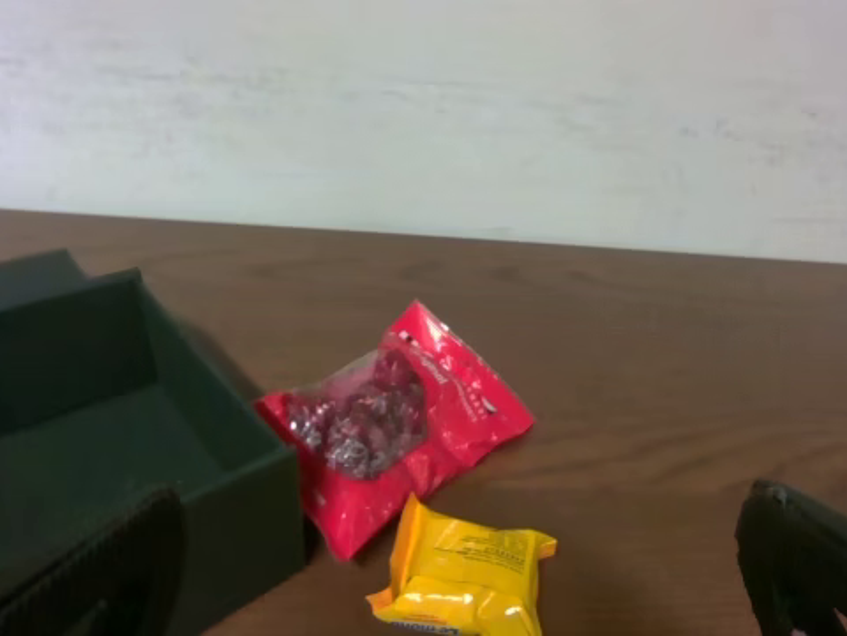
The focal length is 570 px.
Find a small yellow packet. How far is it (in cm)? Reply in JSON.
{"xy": [466, 566], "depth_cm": 24.9}
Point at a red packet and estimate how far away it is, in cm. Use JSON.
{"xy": [394, 421], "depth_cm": 31.1}
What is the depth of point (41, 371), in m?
0.322
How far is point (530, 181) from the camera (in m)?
0.596
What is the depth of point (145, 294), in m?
0.327
